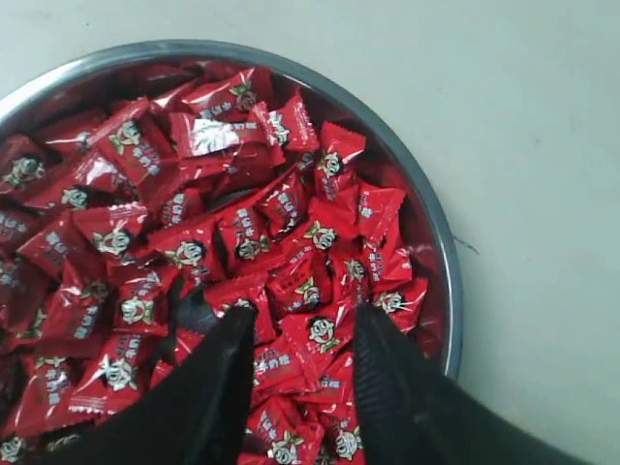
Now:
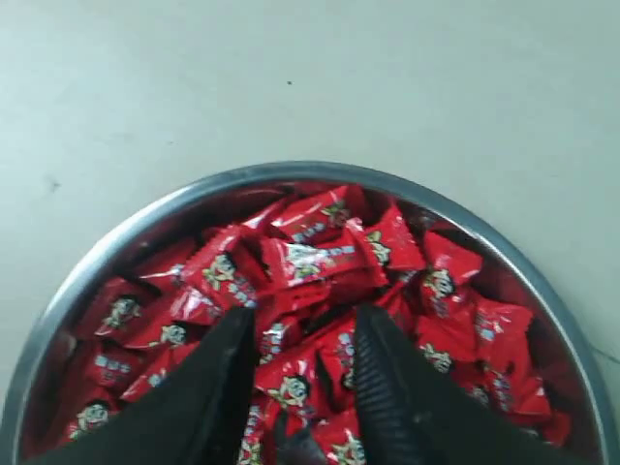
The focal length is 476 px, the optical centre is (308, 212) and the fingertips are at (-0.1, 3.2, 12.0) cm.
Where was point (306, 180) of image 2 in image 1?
[218, 60]
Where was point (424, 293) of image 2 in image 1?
[317, 176]
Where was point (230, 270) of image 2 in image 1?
[135, 135]
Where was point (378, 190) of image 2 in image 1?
[286, 76]
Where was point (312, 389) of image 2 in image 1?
[207, 253]
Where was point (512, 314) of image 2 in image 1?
[389, 194]
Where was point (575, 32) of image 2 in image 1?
out of view
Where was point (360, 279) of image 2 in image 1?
[260, 155]
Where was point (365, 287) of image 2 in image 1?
[264, 164]
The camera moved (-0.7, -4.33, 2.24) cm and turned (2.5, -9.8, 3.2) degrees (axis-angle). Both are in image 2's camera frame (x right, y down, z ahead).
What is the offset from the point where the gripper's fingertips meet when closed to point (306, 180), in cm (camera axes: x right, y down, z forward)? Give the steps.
Same point in image 1: (218, 60)
Lens distortion: small
Without the rotation = (218, 60) rotated by (-2.5, 9.8, -3.2) degrees = (294, 88)
Parallax in y = 88 - 180 = -92 px
Pixels from centre = 88 - 212 = -124 px
Depth = (focal length * move down - pixels from centre * move ahead) / parallax = (476 * (-4.33) - (-124) * 2.24) / (-92) = (-2061.08 - (-277.76)) / (-92) = -1783.32 / (-92) = 19.4 cm
Right of the camera = (x - centre x) * depth / focal length = (306 - 308) * 19.4 / 476 = -0.1 cm
Down from the camera = (y - centre y) * depth / focal length = (180 - 212) * 19.4 / 476 = -1.3 cm
Offset = (right, down, depth) - fingertips = (-0.1, -1.3, 19.4) - (-0.1, 3.2, 12.0) = (0.0, -4.5, 7.4) cm
Between the fingers? no
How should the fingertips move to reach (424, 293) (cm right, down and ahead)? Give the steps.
Same point in image 1: (317, 176)
Lens distortion: small
Without the rotation = (317, 176) rotated by (-2.5, 9.8, -3.2) degrees = (398, 194)
Parallax in y = 194 - 293 = -99 px
Pixels from centre = 194 - 212 = -18 px
Depth = (focal length * move down - pixels from centre * move ahead) / parallax = (476 * (-4.33) - (-18) * 2.24) / (-99) = (-2061.08 - (-40.32)) / (-99) = -2020.76 / (-99) = 20.4 cm
Right of the camera = (x - centre x) * depth / focal length = (424 - 308) * 20.4 / 476 = 5.0 cm
Down from the camera = (y - centre y) * depth / focal length = (293 - 212) * 20.4 / 476 = 3.5 cm
Offset = (right, down, depth) - fingertips = (5.0, 3.5, 20.4) - (-0.1, 3.2, 12.0) = (5.1, 0.3, 8.4) cm
Between the fingers? no
